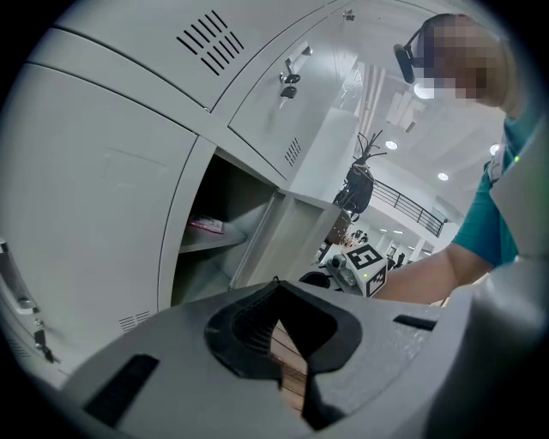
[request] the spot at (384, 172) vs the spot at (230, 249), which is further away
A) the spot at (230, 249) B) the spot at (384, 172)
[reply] B
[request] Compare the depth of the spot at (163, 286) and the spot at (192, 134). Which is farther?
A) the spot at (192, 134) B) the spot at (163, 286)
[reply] B
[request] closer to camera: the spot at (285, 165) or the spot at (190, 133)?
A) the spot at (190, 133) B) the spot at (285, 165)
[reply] A
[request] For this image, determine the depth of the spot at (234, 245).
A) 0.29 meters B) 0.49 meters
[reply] B
